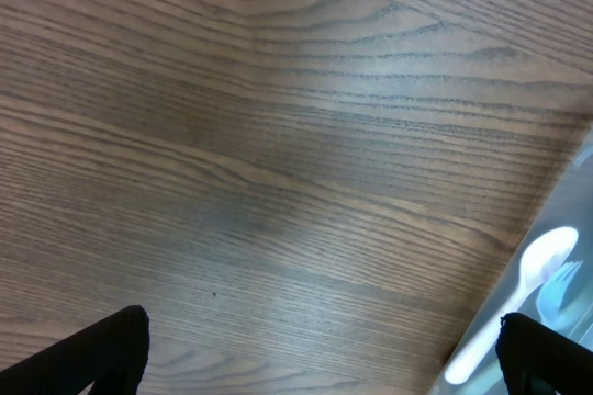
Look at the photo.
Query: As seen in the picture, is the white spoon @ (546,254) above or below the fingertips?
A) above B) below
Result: A
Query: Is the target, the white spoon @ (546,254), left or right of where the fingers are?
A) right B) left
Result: A
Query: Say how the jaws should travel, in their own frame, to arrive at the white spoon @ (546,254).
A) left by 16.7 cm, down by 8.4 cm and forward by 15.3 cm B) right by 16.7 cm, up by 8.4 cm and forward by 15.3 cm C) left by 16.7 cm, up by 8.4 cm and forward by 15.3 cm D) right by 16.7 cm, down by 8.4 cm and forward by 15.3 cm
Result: D
